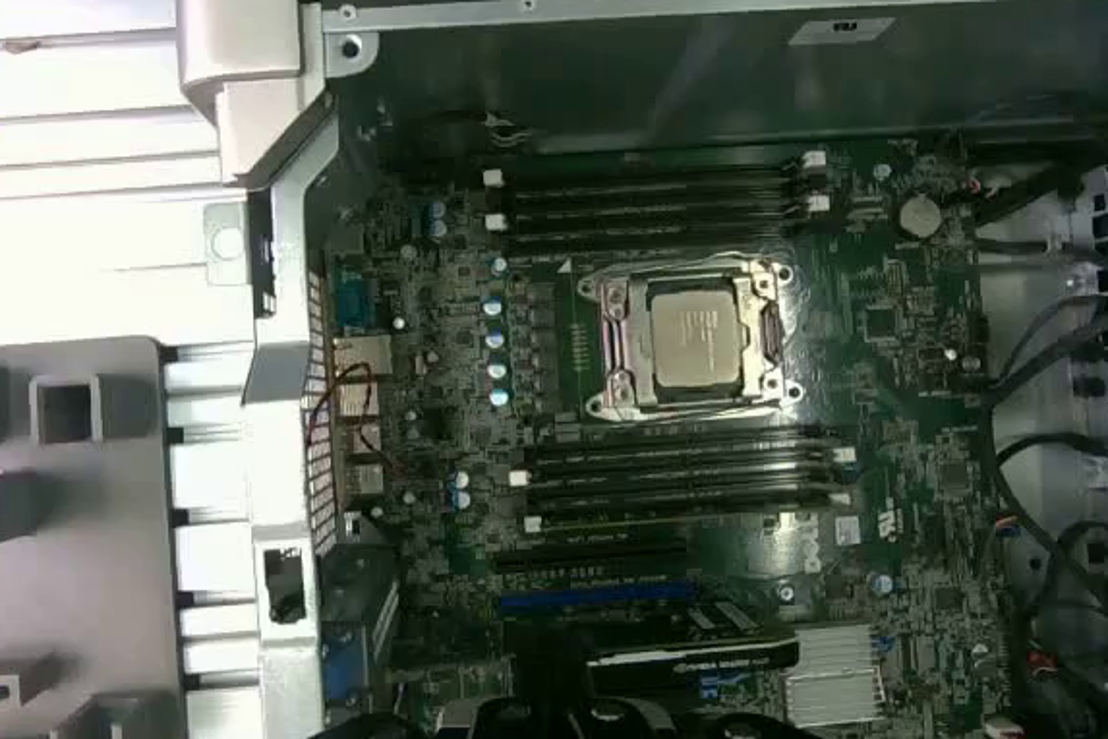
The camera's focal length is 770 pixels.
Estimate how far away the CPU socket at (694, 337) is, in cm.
35.9
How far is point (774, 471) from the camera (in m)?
0.36
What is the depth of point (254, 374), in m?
0.21
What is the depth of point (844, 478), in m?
0.35
